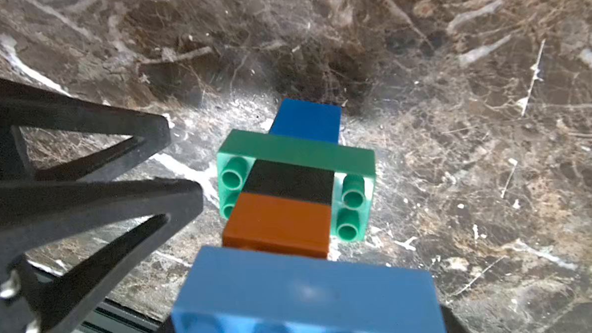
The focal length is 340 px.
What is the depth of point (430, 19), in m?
0.155
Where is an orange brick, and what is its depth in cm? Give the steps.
Position in the image: (277, 225)
Opposite edges: (229, 218), (329, 233)
Size in pixels = sqrt((329 - 229)**2 + (233 - 218)**2) = 101 px
True size ~ 3.1 cm
Distance = focal length * true size / size in pixels = 340 * 3.1 / 101 = 10.4 cm
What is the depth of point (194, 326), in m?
0.078
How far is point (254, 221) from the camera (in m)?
0.104
